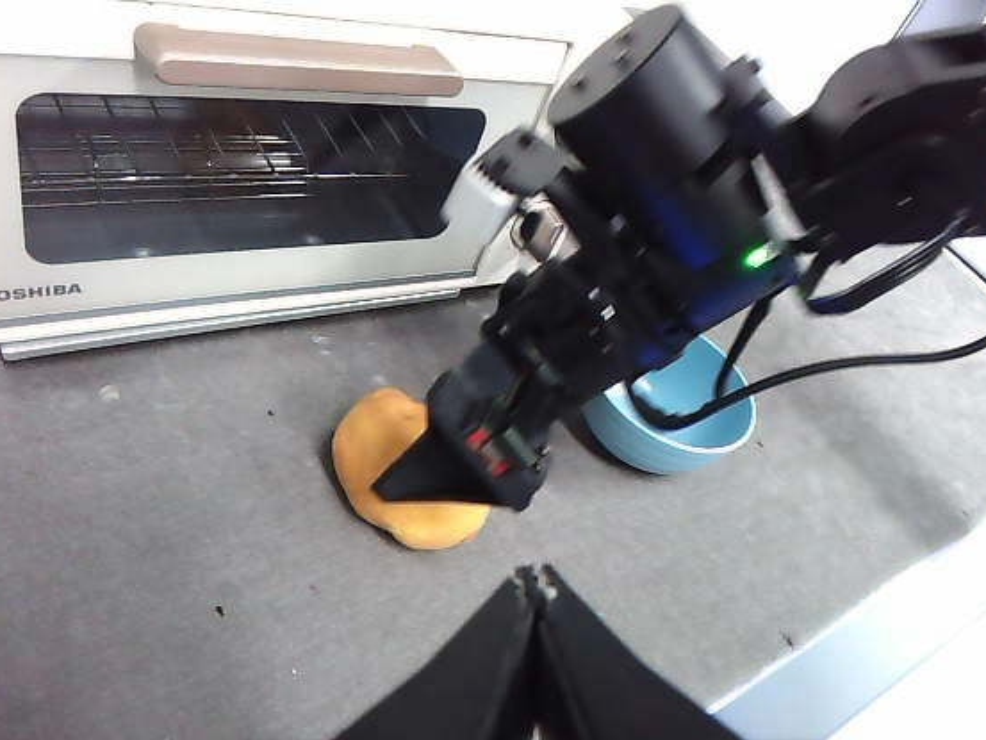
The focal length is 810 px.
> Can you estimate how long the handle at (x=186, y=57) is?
Approximately 133 mm.
